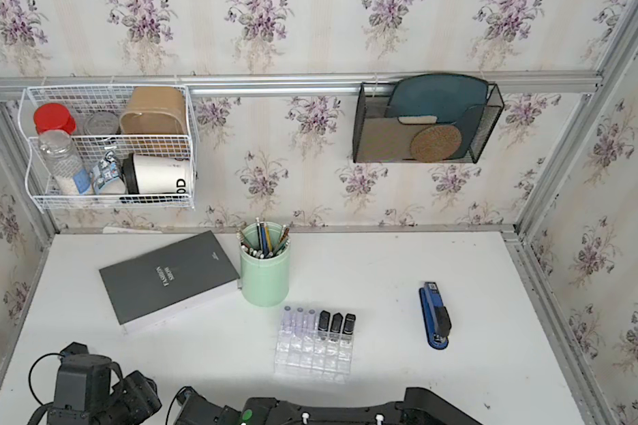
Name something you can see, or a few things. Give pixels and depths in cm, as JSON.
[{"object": "red lidded jar", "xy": [49, 116], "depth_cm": 93.3}, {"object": "clear plastic bottle", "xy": [60, 152], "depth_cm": 85.8}, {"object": "pens in cup", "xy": [262, 246], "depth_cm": 104.4}, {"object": "mint green pen cup", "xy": [264, 254], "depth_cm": 95.2}, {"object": "dark grey notebook", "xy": [137, 286], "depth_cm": 107.3}, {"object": "white cylindrical speaker", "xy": [142, 175], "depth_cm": 95.2}]
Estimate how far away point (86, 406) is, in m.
0.575
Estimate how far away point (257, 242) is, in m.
1.039
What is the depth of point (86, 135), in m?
0.941
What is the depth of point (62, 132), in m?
0.881
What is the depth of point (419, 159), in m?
1.028
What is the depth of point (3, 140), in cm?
102.2
